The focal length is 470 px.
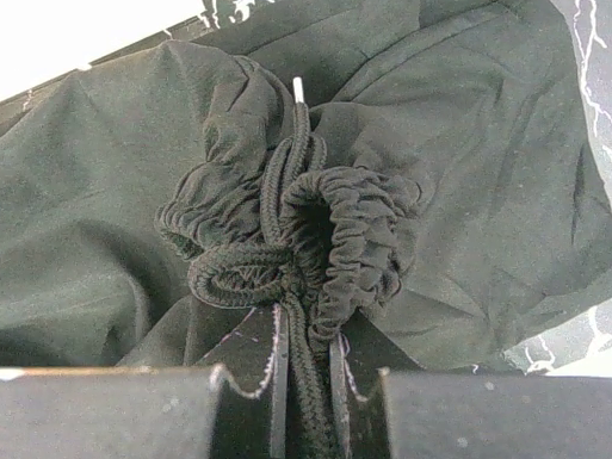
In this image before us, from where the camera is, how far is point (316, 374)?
96 millimetres

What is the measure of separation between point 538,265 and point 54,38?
0.33 m

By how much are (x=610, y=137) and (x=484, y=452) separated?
1.130 feet

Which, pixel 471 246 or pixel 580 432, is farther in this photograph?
pixel 471 246

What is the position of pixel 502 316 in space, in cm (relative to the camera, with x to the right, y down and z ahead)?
(12.1, 5.3, 28.3)

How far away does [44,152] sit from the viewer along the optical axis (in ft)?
0.70

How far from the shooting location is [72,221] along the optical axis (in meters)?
0.22

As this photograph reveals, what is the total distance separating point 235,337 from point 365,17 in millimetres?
206

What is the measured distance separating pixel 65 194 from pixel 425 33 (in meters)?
0.20

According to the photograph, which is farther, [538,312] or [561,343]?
[561,343]

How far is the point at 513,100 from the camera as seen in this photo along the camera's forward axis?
0.842 ft

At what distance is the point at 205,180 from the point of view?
13.5 cm

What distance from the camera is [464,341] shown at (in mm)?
282

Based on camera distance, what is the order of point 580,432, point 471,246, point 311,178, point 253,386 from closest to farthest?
point 580,432 < point 253,386 < point 311,178 < point 471,246

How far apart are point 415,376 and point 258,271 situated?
3.30 inches

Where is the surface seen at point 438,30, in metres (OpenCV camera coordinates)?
(0.070, -0.105, 0.244)

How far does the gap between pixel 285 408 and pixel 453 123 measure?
0.19 m

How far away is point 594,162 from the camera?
0.29m

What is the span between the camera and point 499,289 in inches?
10.95

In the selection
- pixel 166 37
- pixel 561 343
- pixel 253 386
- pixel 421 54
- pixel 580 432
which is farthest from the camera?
pixel 561 343

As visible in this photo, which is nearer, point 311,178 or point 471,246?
point 311,178

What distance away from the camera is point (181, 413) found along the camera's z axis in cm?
3.5

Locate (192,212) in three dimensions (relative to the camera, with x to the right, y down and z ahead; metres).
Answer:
(-0.032, -0.005, 0.133)
